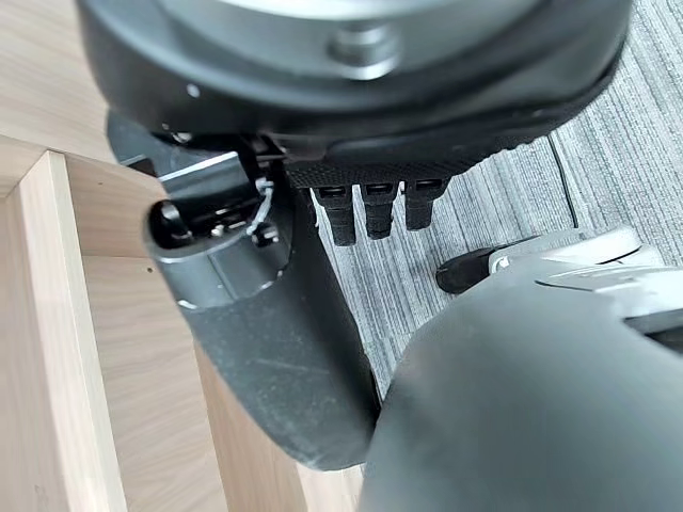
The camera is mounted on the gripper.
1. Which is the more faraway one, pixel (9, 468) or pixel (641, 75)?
pixel (641, 75)
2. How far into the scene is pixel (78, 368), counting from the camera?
13.1 inches
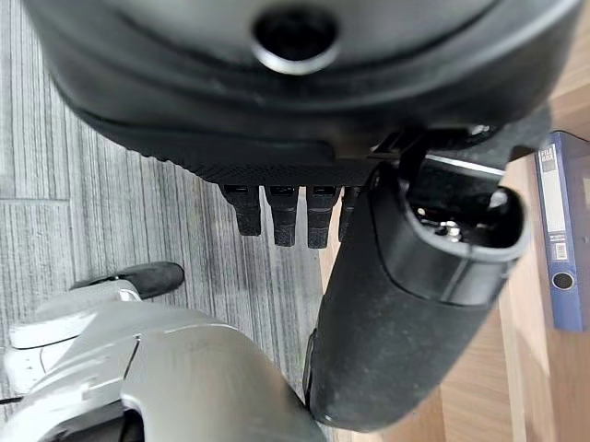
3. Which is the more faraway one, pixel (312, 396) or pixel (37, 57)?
pixel (37, 57)
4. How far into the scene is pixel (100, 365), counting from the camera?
5.0 inches
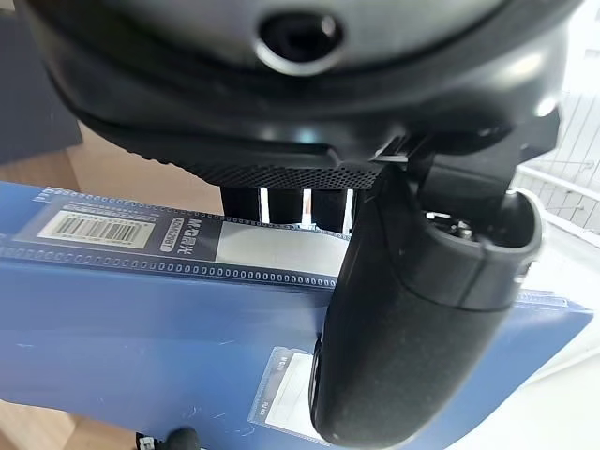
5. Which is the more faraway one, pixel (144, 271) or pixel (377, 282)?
pixel (144, 271)
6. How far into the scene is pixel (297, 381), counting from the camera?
4.7 inches
